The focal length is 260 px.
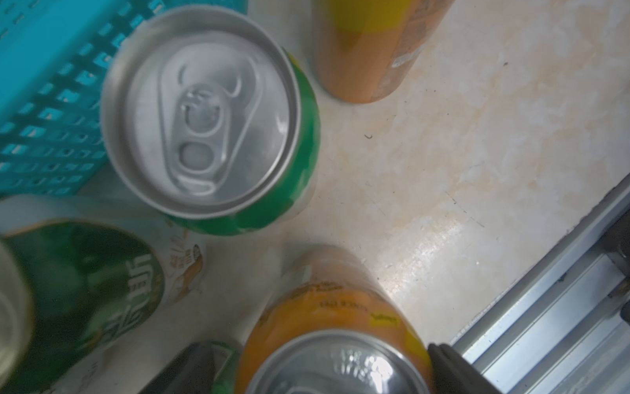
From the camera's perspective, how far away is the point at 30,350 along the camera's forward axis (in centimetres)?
7.0

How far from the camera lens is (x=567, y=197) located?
18.5cm

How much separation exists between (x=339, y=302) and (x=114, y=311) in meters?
0.08

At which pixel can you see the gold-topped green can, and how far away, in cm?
[78,278], 8.1 cm

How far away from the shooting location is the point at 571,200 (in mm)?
185

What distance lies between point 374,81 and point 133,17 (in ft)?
0.37

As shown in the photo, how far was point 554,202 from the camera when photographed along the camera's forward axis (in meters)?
0.18

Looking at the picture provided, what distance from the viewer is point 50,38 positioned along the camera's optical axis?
0.08 m

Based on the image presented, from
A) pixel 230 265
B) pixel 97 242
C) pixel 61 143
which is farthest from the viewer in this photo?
pixel 230 265

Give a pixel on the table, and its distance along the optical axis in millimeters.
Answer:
[435, 155], 183 millimeters

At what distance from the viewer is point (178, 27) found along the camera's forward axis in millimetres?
69

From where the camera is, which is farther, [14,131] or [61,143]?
[61,143]

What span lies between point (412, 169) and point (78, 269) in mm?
178

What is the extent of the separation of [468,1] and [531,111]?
8.3cm

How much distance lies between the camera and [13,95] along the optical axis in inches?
3.07

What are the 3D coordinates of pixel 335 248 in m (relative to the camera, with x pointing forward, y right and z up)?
(0.171, 0.013, -0.032)

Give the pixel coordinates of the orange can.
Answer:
(332,376)

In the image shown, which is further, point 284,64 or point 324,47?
point 324,47

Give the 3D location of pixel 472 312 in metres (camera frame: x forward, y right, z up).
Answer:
(0.182, 0.107, -0.074)

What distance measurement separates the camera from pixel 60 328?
2.95 inches
